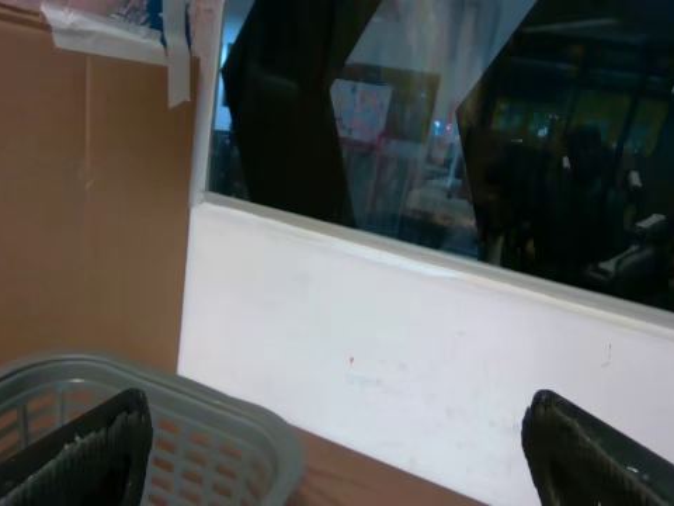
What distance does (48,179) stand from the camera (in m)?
0.549

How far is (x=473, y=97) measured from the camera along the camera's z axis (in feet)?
2.208

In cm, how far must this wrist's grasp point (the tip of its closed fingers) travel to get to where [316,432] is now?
78.6

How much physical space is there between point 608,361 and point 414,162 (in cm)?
40.0

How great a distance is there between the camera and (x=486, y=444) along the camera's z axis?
715mm

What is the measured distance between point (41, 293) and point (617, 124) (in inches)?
31.27

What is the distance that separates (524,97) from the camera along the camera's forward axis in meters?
0.650

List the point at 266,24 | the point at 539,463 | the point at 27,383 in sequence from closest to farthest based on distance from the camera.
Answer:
the point at 539,463, the point at 27,383, the point at 266,24

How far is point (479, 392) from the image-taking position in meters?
0.704

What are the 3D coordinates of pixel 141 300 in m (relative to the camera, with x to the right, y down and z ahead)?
(-0.328, 0.079, 0.760)

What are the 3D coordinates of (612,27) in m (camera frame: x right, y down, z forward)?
(0.364, -0.298, 0.598)

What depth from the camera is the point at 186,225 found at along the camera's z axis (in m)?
0.827

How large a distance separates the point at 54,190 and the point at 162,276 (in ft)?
0.878

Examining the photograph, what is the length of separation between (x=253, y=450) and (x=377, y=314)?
358mm

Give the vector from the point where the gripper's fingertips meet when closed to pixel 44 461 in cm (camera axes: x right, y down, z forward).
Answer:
(-4.2, -0.3, -2.9)

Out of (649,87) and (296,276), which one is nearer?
(649,87)

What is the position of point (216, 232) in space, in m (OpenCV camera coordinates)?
(-0.218, -0.037, 0.828)

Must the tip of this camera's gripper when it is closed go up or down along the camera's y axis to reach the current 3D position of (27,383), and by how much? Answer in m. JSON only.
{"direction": "down", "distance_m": 0.090}

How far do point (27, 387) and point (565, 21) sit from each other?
0.772 m

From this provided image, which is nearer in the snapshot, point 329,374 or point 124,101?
point 124,101

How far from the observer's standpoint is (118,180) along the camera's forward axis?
65.2cm

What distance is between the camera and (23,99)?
1.630ft

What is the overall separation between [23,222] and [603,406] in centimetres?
79.9

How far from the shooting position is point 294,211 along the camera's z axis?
0.807m

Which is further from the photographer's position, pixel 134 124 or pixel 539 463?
pixel 134 124

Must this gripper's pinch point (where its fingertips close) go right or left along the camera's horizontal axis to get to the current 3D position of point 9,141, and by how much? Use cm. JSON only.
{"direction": "left", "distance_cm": 35.9}

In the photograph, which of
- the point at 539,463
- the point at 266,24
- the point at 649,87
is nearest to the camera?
the point at 539,463
